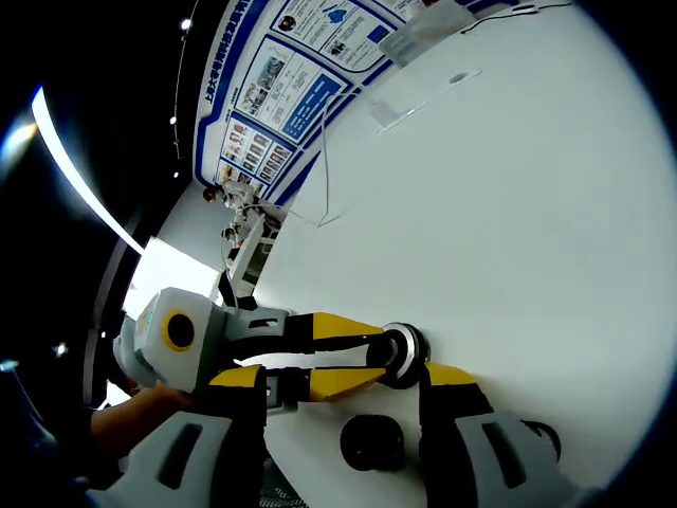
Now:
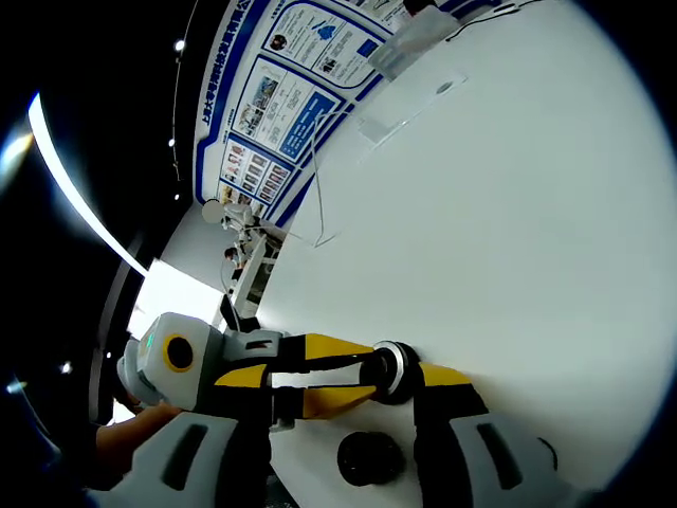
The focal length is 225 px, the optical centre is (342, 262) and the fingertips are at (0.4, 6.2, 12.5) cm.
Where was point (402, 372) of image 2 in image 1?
[413, 355]
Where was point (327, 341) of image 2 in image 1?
[336, 320]
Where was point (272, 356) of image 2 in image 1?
[277, 335]
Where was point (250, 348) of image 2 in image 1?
[253, 327]
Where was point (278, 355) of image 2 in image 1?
[284, 334]
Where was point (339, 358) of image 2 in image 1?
[347, 338]
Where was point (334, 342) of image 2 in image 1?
[343, 322]
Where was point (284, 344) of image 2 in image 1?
[290, 323]
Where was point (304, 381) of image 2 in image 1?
[309, 362]
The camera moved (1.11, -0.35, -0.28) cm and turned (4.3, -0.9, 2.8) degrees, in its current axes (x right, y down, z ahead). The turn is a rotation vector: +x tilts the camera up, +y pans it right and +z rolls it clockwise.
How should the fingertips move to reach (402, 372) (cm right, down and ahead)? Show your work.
Match in image 1: (413, 355)
Lens distortion: noticeable, but triangulation still works here
Without the rotation = (413, 355) rotated by (-4.3, 0.9, -2.8) degrees = (425, 372)
Disparity in x = 425 − 402 = 23 px
Pixels from centre = 425 − 342 = 83 px
Depth = (focal length × move right − pixels from centre × move ahead) / disparity = (225 × 1.11 − 83 × (-0.28)) / 23 = (249.75 − (-23.24)) / 23 = 272.99 / 23 = 11.9 cm
Right of the camera ≈ 3.6 cm
Down from the camera ≈ 6.5 cm
From the fingertips = (right, down, depth) − fingertips = (3.6, 6.5, 11.9) − (0.4, 6.2, 12.5) = (3.2, 0.3, -0.6) cm
If I closed now, would that point be between the fingertips? maybe
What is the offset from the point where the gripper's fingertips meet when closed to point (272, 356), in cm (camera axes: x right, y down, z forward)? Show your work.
Match in image 1: (277, 335)
Lens distortion: too large to triangulate
Estimated depth ≈ 14.8 cm
Right of the camera ≈ -5.1 cm
Down from the camera ≈ 6.8 cm
From the fingertips = (right, down, depth) − fingertips = (-5.1, 6.8, 14.8) − (0.4, 6.2, 12.5) = (-5.5, 0.6, 2.3) cm
If I closed now, would that point be between the fingertips? no
